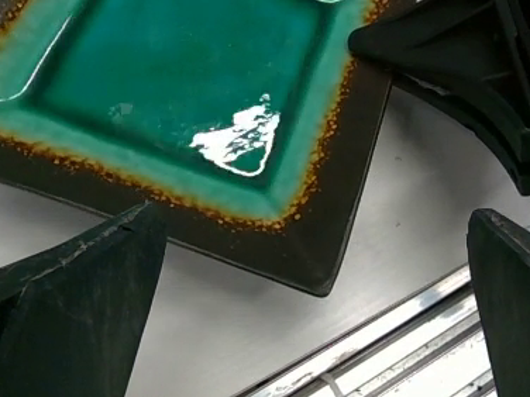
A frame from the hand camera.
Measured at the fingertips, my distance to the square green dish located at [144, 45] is 18cm.
